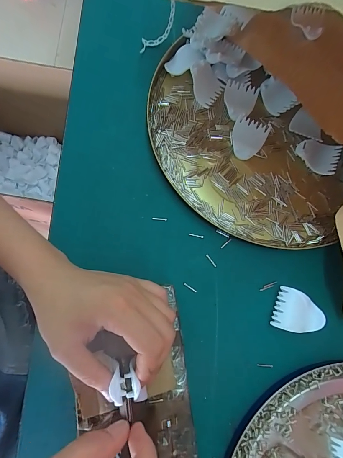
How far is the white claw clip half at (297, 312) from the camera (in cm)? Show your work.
Edge pixels: (273, 306), (326, 321)
Real size ≈ 5.4 cm
Apparent size = sqrt((326 - 273)^2 + (321 - 306)^2) = 55 px
Focal length ≈ 270 px
Depth = focal length * real size / apparent size = 270 * 5.4 / 55 = 26.5 cm
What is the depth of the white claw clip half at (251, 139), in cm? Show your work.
Edge pixels: (253, 120), (241, 160)
Real size ≈ 5.0 cm
Apparent size = sqrt((253 - 241)^2 + (160 - 120)^2) = 42 px
Depth = focal length * real size / apparent size = 270 * 5.0 / 42 = 32.1 cm
